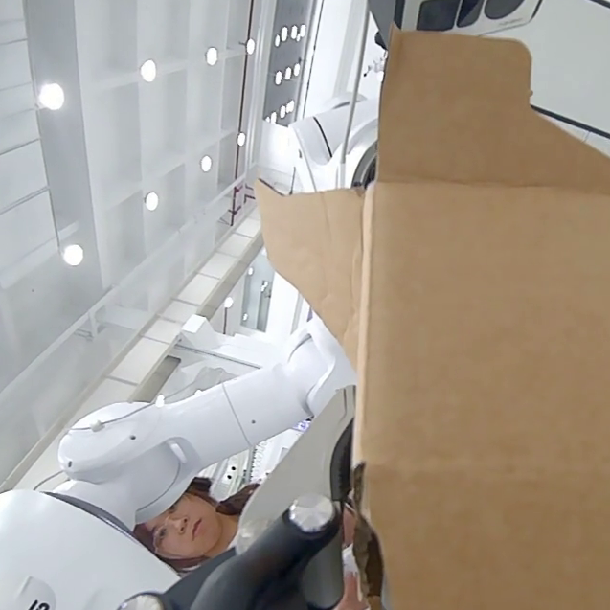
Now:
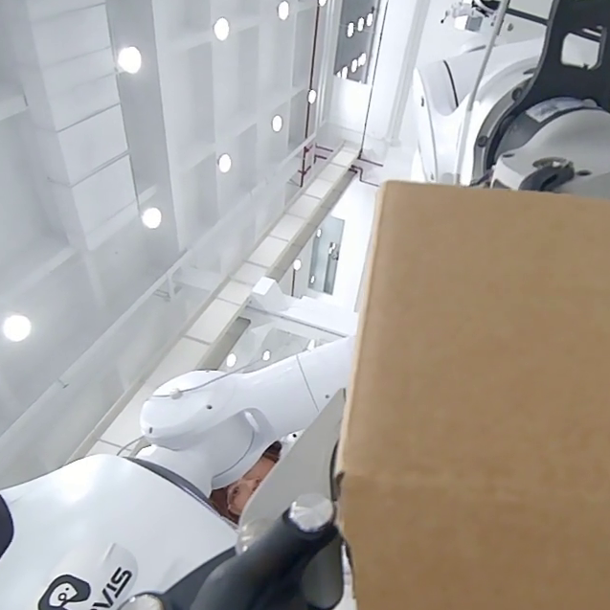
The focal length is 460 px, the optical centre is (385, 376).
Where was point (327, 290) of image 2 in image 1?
[260, 327]
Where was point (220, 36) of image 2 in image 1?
[147, 78]
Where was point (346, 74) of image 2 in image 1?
[274, 119]
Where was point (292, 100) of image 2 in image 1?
[221, 141]
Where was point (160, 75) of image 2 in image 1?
[83, 112]
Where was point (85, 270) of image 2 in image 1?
out of view
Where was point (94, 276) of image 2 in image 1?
[7, 316]
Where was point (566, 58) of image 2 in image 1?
moved
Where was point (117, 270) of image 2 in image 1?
[33, 310]
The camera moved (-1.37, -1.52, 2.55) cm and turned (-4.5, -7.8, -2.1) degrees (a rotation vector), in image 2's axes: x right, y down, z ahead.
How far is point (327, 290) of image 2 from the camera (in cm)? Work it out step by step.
Same point in image 1: (260, 327)
Lens distortion: small
With the camera's turn undone = (260, 327) rotated by (4.5, 7.8, 2.1) degrees = (327, 288)
Shift in y = 288 − 290 = -2 px, too small to triangulate
Estimated depth ≈ 664.2 cm
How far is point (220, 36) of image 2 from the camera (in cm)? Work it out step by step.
Same point in image 1: (147, 78)
Lens distortion: too large to triangulate
Estimated depth ≈ 492.5 cm
